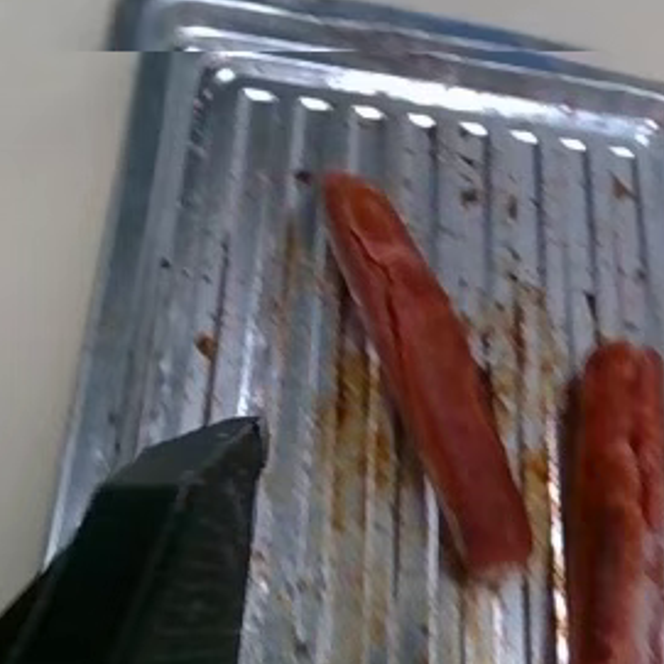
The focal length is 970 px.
(1) How much distance separates the camera from the sausage at x=405, y=309? Reply in plain English.
Solution: The sausage at x=405, y=309 sits 0.191 m from the camera.
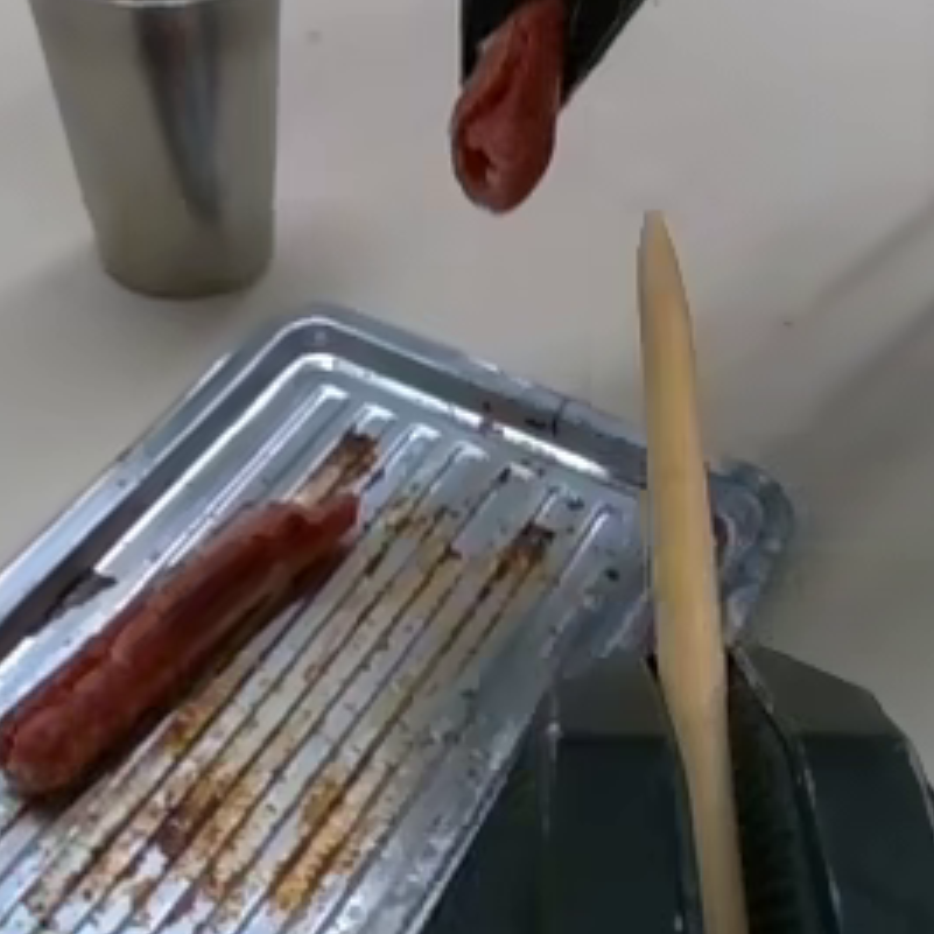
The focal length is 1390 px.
(2) How much distance separates the camera from the sausage at x=145, y=655? Reply in plain English.
Solution: The sausage at x=145, y=655 sits 0.270 m from the camera.
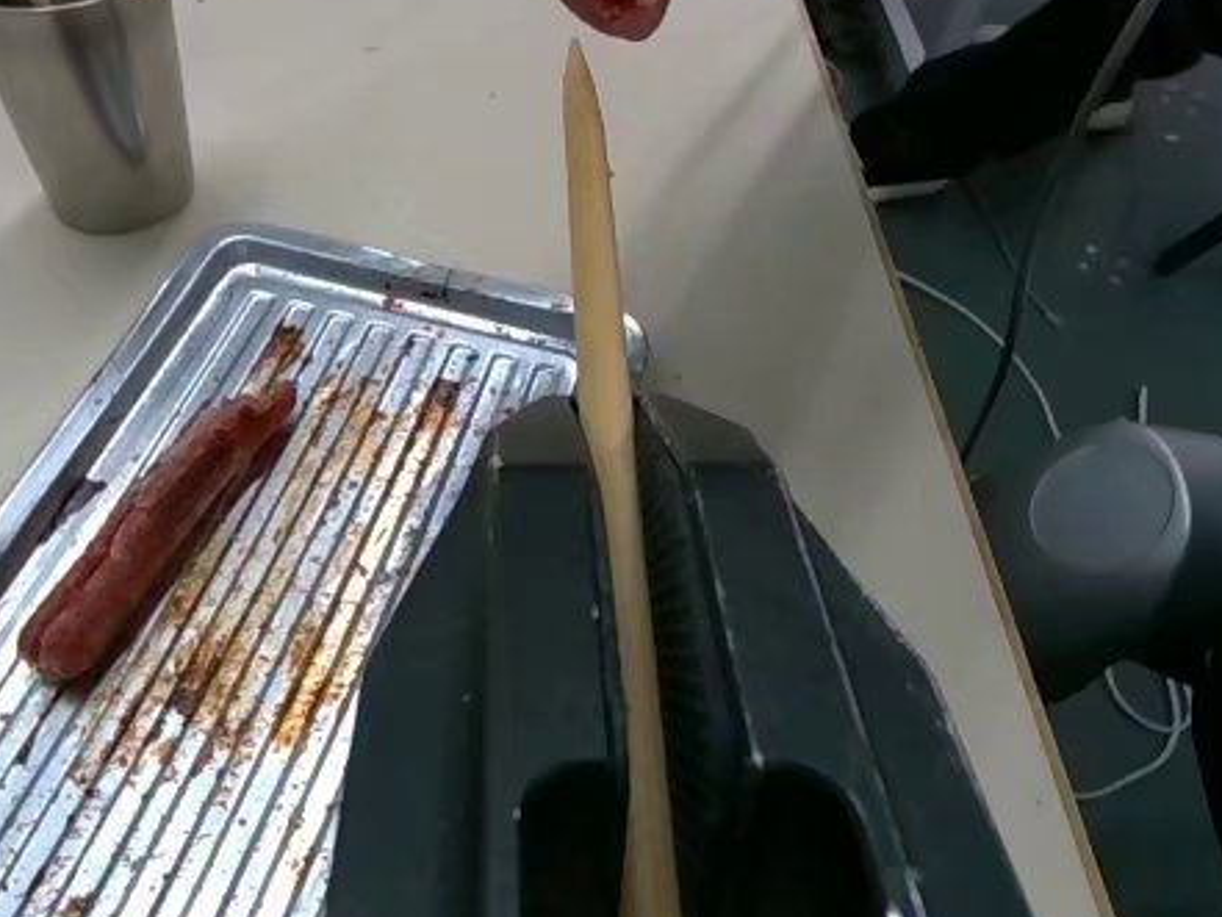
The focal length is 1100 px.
(3) How much distance separates the camera from the silver cup? Reply in plain English.
Solution: The silver cup sits 0.308 m from the camera.
